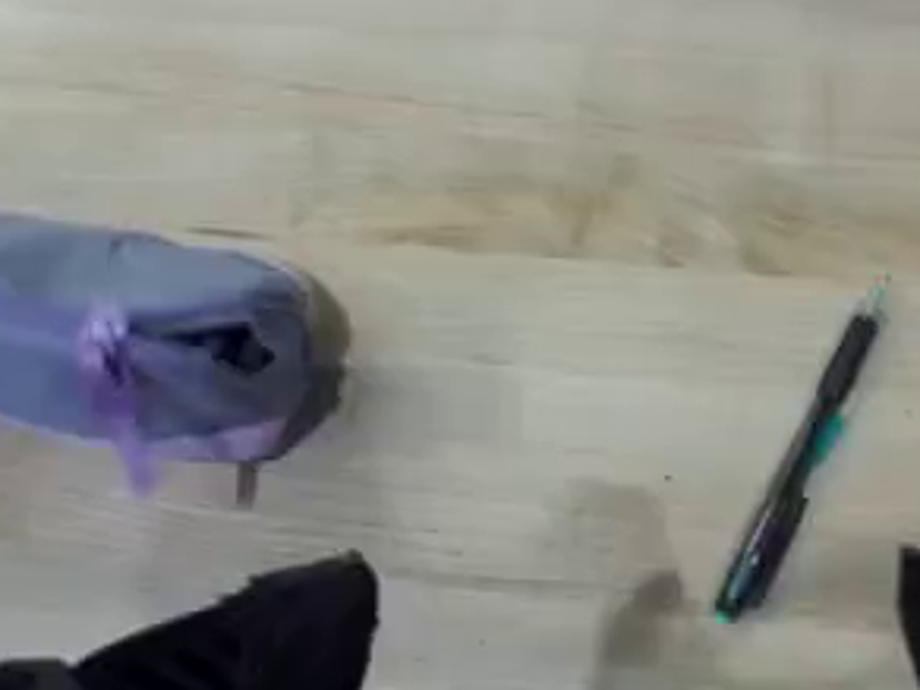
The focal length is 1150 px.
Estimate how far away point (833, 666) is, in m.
0.440
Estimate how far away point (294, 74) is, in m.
0.486
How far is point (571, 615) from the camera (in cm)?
45.0
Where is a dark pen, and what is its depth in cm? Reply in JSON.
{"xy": [779, 515], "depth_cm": 44.0}
